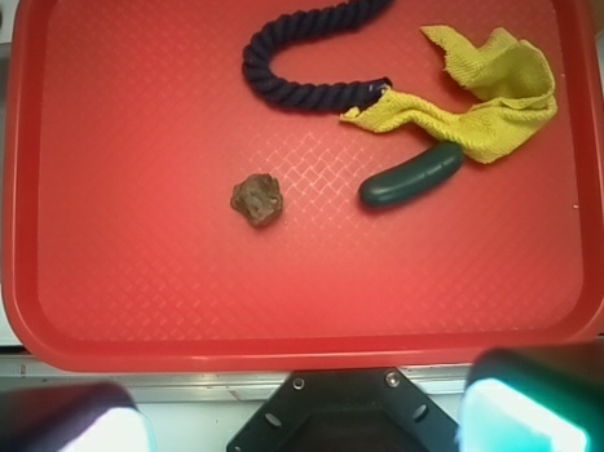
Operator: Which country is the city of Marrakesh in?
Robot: Morocco
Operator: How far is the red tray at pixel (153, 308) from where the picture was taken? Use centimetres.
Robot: 28.5 centimetres.
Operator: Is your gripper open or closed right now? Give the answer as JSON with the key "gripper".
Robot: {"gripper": "open"}
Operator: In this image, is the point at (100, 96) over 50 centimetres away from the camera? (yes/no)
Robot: No.
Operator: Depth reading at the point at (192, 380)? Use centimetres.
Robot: 27.9 centimetres.
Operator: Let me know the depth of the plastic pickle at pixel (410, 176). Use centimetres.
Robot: 27.5 centimetres.
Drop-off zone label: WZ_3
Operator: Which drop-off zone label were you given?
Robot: The drop-off zone label is WZ_3.
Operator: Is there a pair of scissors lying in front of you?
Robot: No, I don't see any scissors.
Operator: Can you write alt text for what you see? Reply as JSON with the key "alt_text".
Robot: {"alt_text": "A red tray holding a dark blue twisted rope, a yellow cloth, a dark green rounded object and a small brown lump, seen from above."}
